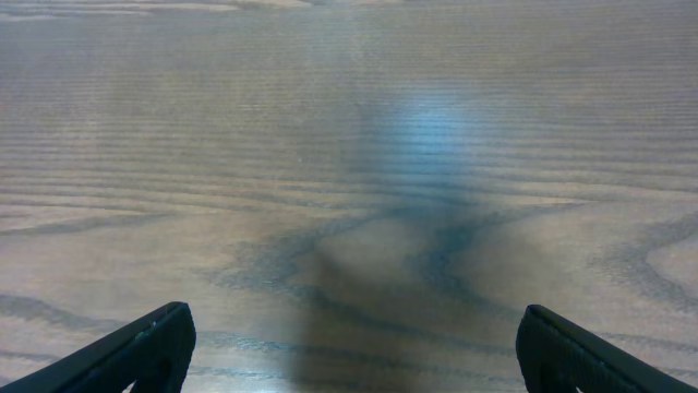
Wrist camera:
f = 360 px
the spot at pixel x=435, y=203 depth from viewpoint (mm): 211
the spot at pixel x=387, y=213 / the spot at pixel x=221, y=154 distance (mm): 115
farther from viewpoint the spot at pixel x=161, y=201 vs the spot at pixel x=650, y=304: spot at pixel x=161, y=201
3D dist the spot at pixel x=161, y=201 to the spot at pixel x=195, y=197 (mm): 22
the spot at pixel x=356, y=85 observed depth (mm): 250
